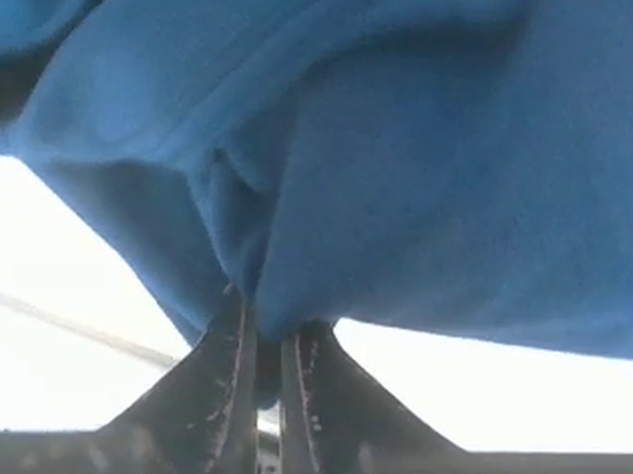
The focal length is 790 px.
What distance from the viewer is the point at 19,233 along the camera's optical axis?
376 mm

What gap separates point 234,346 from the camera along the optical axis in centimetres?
10.6

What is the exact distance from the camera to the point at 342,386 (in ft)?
0.301

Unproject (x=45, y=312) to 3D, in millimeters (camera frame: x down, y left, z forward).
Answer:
(40, 145, 412)

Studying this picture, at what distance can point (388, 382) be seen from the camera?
406 millimetres

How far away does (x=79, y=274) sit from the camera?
389mm

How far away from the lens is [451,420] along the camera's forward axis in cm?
42.1

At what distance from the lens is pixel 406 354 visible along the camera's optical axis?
390 mm

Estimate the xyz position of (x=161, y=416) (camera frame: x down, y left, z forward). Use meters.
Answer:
(0.019, 0.016, 0.082)

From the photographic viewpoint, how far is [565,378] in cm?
38.6

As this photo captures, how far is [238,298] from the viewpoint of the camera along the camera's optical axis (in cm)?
12.8

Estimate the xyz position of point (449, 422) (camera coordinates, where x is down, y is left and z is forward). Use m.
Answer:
(0.098, -0.069, 0.422)
